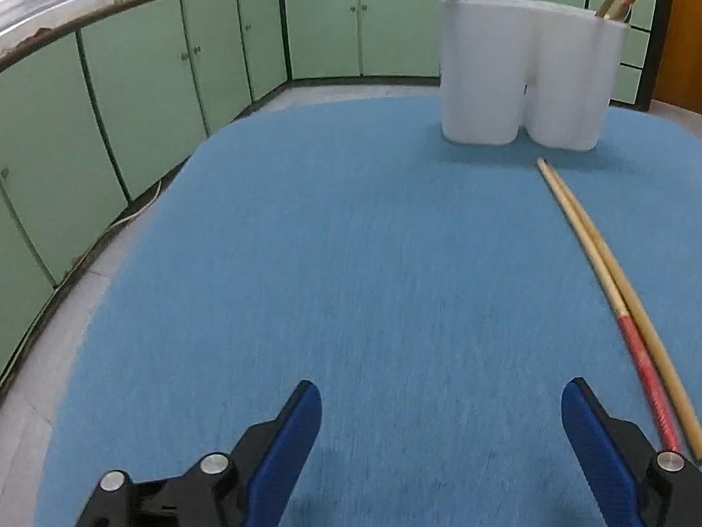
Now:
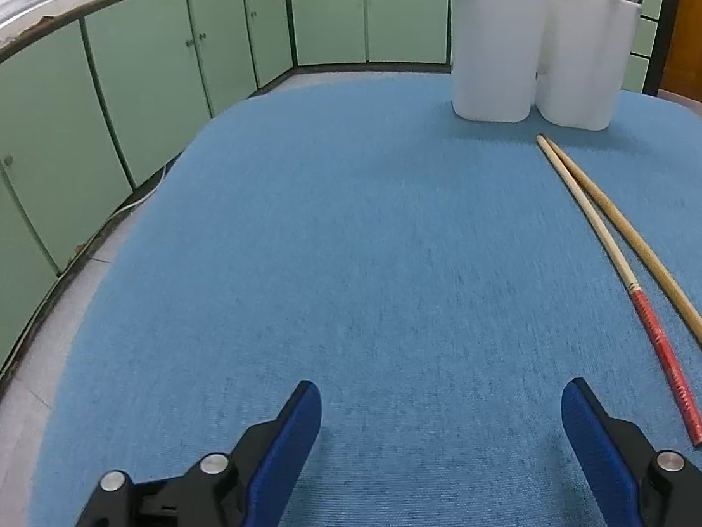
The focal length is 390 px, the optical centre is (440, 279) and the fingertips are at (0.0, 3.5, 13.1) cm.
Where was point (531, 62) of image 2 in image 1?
[518, 85]
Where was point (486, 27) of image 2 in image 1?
[474, 52]
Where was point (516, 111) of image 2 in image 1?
[503, 134]
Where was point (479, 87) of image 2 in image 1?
[467, 110]
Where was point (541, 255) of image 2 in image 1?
[527, 280]
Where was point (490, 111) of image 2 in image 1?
[477, 134]
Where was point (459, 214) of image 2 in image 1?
[446, 239]
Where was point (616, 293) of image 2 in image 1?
[603, 317]
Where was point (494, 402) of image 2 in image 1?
[475, 427]
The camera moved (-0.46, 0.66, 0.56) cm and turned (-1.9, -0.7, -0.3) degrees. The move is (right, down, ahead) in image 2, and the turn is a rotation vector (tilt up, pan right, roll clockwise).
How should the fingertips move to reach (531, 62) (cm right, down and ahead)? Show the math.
In image 1: (518, 85)
Lens distortion: too large to triangulate
Depth by eye ≈ 25.9 cm
Right of the camera ≈ 7.0 cm
Down from the camera ≈ -16.6 cm
From the fingertips = (right, down, depth) − fingertips = (7.0, -16.6, 25.9) − (0.0, 3.5, 13.1) = (7.0, -20.1, 12.8) cm
Between the fingers? no
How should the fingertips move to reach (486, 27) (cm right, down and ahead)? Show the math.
In image 1: (474, 52)
Lens distortion: too large to triangulate
Depth by eye ≈ 23.5 cm
Right of the camera ≈ 3.3 cm
Down from the camera ≈ -18.0 cm
From the fingertips = (right, down, depth) − fingertips = (3.3, -18.0, 23.5) − (0.0, 3.5, 13.1) = (3.3, -21.5, 10.4) cm
Between the fingers? no
